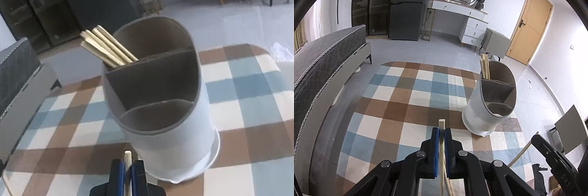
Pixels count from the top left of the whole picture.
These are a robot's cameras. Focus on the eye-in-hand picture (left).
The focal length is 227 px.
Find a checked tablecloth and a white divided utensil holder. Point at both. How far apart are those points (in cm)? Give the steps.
Checked tablecloth: pixel (268, 154), depth: about 24.5 cm
White divided utensil holder: pixel (169, 118), depth: about 22.3 cm
Offset across the image: about 14.7 cm
Depth offset = 24.5 - 22.3 = 2.2 cm
Total distance = sqrt(offset across the image^2 + depth offset^2) = sqrt(14.7^2 + 2.2^2) = 14.9 cm
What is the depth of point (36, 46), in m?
2.148
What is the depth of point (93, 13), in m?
1.730
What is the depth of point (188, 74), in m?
0.234
